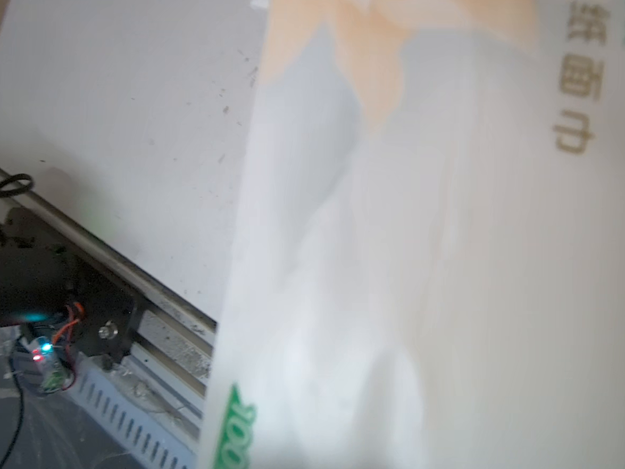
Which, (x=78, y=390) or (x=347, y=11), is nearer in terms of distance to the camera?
(x=347, y=11)

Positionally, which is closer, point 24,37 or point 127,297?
point 127,297

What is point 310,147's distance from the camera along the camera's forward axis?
2.45 inches

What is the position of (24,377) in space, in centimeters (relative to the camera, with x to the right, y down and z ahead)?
(-26.6, 12.8, 41.2)

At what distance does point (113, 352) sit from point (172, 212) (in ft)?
0.407

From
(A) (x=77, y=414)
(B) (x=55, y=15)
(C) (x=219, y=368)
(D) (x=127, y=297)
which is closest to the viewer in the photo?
(C) (x=219, y=368)

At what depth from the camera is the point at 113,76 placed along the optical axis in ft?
1.299

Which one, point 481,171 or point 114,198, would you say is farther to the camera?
point 114,198

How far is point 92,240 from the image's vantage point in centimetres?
39.5

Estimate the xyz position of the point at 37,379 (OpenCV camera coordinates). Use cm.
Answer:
(-24.9, 12.7, 40.1)

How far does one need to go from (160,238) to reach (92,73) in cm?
18.1

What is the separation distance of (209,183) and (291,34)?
278 millimetres

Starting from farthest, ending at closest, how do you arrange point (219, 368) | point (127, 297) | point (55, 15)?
point (55, 15) → point (127, 297) → point (219, 368)

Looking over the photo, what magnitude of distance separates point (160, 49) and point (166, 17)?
28 mm

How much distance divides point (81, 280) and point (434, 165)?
396mm

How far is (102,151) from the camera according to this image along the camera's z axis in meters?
0.396

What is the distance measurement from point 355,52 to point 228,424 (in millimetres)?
66

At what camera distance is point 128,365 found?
14.05 inches

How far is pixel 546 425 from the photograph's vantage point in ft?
0.183

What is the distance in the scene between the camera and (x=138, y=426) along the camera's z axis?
0.349 meters

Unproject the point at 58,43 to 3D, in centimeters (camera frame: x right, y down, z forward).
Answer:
(-25.4, -18.5, 43.7)

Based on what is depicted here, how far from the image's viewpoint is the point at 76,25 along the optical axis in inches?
16.80

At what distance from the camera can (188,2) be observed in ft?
1.170
